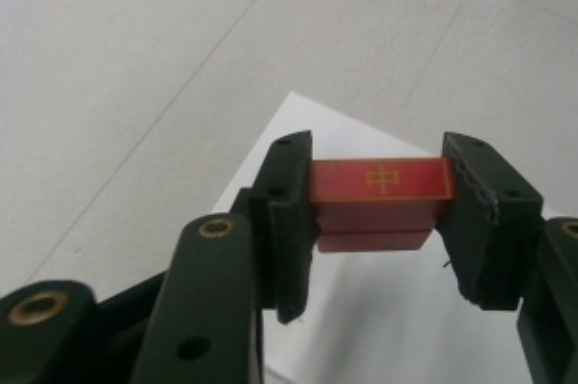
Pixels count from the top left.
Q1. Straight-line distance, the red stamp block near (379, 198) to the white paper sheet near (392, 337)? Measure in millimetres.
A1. 71

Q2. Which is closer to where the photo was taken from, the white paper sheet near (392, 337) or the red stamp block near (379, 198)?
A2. red stamp block

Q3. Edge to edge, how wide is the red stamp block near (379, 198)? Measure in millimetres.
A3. 32

